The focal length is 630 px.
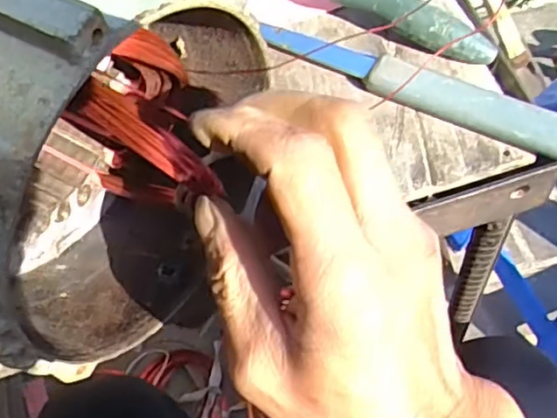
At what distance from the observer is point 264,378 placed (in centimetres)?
20.4

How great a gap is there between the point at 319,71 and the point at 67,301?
0.636 ft

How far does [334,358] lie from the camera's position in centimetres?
18.6

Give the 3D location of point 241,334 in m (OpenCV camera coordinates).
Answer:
(-0.012, 0.042, 0.211)

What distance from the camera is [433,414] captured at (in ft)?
0.68

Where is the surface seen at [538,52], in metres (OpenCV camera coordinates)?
(0.628, -0.380, 1.502)

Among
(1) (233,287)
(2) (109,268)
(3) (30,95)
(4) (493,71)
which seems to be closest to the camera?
(3) (30,95)

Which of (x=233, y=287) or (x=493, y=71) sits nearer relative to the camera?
(x=233, y=287)

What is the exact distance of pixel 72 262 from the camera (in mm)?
311

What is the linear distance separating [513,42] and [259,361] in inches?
54.76

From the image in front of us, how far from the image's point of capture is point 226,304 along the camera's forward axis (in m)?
0.22

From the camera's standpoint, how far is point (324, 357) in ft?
0.62

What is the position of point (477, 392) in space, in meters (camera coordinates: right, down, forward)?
(0.074, 0.068, 0.230)

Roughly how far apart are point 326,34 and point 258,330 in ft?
0.77

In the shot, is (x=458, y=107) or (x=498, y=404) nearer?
(x=498, y=404)

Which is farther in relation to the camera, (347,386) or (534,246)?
(534,246)

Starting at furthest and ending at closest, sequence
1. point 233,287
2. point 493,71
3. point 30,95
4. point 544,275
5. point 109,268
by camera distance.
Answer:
point 544,275 > point 493,71 > point 109,268 > point 233,287 > point 30,95

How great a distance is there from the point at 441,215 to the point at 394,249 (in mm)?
144

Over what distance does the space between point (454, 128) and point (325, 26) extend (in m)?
0.11

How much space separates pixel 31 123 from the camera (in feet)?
0.58

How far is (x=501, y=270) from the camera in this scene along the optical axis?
1083 mm

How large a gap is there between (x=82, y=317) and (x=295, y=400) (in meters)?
0.12

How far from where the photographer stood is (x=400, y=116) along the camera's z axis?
1.138 feet
